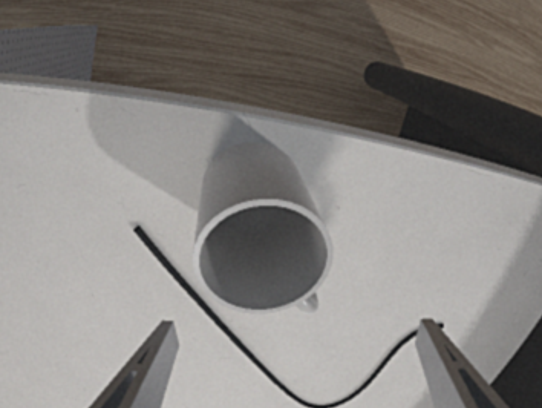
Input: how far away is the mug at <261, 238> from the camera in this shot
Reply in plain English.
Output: 251 mm or so.
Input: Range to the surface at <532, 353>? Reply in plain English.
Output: That's 527 mm.
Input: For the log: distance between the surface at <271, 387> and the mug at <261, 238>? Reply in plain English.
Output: The distance is about 200 mm.
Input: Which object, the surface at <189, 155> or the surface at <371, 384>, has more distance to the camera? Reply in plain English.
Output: That's the surface at <371, 384>.
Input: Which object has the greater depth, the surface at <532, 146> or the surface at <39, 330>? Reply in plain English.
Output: The surface at <532, 146> is further away.
